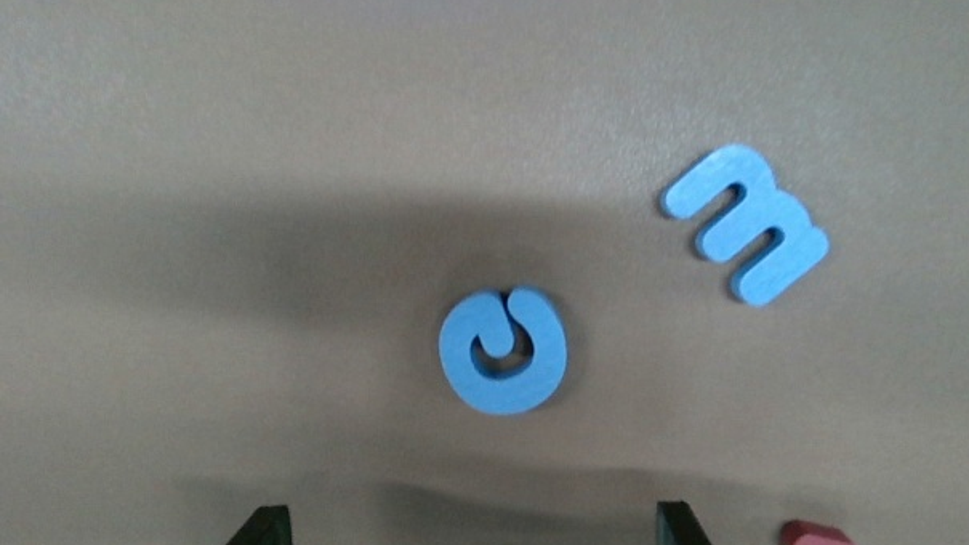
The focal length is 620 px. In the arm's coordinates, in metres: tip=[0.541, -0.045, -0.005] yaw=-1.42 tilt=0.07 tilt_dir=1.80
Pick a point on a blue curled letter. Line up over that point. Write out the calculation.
Blue curled letter: pixel (500, 393)
Where the gripper would land: (475, 510)
Gap right in the picture ~ 0.007 m
Gap up in the picture ~ 0.034 m
Picture right, in the arm's axes = (cos(yaw), sin(yaw)) = (cos(-1.42), sin(-1.42)) = (0.150, -0.989)
Picture up, in the arm's axes = (-sin(yaw), cos(yaw)) = (0.989, 0.150)
Move = gap right * picture right + gap up * picture up = 0.007 * (0.150, -0.989) + 0.034 * (0.989, 0.150) = (0.035, -0.002) m
New position = tip + move = (0.541, -0.045) + (0.035, -0.002) = (0.576, -0.047) m
Distance to move = sqrt(0.035**2 + (-0.002)**2) = 0.035 m
Lined up to begin with (within 0.02 m)? 0.035 >= 0.02, so no
